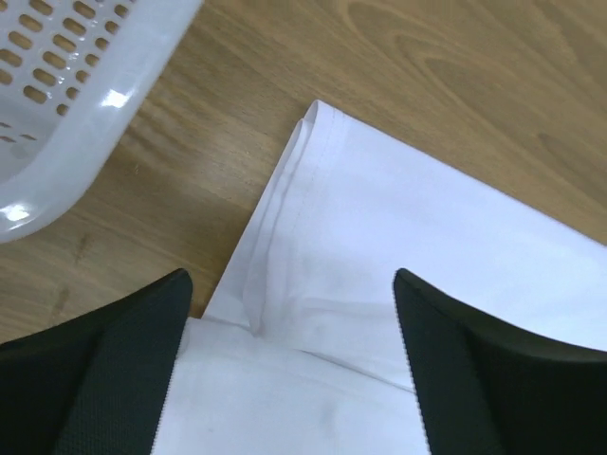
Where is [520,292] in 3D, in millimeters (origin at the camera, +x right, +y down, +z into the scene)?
(148, 42, 254)

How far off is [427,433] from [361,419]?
0.451 ft

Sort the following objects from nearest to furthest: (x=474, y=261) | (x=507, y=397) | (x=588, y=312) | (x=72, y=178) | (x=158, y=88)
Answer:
(x=507, y=397), (x=72, y=178), (x=158, y=88), (x=474, y=261), (x=588, y=312)

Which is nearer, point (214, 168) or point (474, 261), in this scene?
point (214, 168)

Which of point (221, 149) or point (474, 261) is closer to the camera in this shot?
point (221, 149)

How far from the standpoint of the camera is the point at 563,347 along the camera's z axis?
2.90 inches

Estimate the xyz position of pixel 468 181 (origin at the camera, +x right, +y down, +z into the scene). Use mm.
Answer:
(104, -33, 238)

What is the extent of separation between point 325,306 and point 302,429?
0.254ft

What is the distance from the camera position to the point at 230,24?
0.652ft

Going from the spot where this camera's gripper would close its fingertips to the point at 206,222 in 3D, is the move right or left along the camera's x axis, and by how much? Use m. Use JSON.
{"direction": "left", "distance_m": 0.048}

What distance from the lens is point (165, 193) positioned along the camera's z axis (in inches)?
7.79

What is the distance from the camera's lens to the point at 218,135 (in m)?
0.202

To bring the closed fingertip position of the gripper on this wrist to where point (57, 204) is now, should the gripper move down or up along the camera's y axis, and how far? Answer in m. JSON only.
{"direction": "up", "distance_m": 0.026}

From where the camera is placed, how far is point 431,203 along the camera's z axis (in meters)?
0.233

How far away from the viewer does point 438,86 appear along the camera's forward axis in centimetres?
22.9

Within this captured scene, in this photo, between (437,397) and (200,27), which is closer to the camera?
(437,397)

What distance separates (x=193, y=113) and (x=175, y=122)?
11 millimetres

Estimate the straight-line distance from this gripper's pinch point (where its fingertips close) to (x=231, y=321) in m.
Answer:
0.078

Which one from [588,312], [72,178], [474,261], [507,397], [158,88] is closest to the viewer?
[507,397]

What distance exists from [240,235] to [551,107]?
224 millimetres

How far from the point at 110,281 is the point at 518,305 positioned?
10.17 inches

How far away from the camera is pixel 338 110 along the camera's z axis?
0.206m

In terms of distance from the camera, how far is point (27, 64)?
176mm

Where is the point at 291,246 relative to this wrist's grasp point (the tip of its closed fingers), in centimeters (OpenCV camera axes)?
(-0.2, -1.0, 6.6)

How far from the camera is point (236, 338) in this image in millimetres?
212

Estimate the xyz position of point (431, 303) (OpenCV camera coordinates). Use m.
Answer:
(0.035, 0.020, 0.104)

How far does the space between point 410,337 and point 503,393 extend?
2.39 inches
